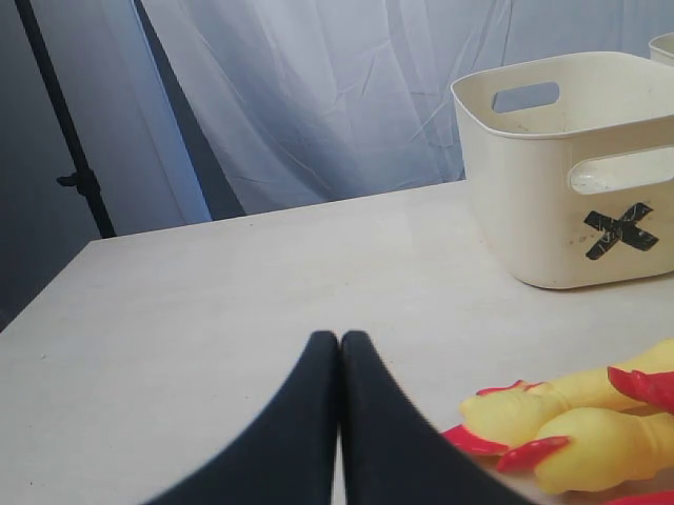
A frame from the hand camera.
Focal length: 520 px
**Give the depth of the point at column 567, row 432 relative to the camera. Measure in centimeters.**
I'd estimate 27.1 centimeters.

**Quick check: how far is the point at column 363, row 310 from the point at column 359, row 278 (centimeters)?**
I get 5.6 centimeters.

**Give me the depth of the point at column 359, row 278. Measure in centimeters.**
Approximately 52.8 centimeters.

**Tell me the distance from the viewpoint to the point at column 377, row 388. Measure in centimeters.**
Estimated at 8.9 centimeters.

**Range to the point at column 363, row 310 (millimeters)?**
I'd say 478 millimeters.

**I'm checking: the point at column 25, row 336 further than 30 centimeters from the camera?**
Yes

